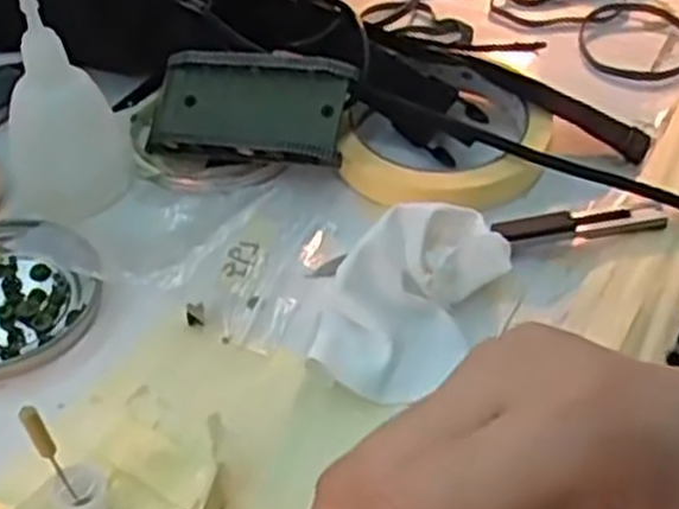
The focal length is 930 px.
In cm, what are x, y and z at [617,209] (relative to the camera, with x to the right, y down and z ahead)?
(11.4, -1.8, 38.5)

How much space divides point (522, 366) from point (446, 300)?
16.5 centimetres

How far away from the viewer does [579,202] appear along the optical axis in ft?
1.291

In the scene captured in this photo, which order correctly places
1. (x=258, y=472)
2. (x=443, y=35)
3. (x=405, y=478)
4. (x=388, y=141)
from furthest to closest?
(x=443, y=35)
(x=388, y=141)
(x=258, y=472)
(x=405, y=478)

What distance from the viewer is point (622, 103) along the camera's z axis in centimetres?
44.8

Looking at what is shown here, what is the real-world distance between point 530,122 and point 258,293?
149 mm

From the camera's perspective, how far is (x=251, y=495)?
29.6cm

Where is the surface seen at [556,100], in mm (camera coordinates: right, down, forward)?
(98, -70, 426)

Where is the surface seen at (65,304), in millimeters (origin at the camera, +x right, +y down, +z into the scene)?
(-106, 19, 359)

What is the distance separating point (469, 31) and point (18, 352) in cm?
28.7

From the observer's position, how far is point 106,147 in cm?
39.2

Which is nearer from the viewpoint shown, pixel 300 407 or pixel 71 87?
pixel 300 407

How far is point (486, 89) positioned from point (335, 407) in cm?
19.4

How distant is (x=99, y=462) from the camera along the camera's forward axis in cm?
26.8

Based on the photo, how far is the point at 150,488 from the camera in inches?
10.24

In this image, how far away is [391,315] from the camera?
0.337 meters

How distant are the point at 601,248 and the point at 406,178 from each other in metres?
0.083

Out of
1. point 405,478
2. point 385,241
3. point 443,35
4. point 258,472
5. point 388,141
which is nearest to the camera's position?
point 405,478

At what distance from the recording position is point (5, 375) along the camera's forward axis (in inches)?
13.14

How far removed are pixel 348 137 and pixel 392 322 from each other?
107 millimetres

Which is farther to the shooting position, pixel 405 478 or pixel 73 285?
pixel 73 285

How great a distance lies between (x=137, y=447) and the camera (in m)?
0.270

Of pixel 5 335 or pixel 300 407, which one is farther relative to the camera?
pixel 5 335
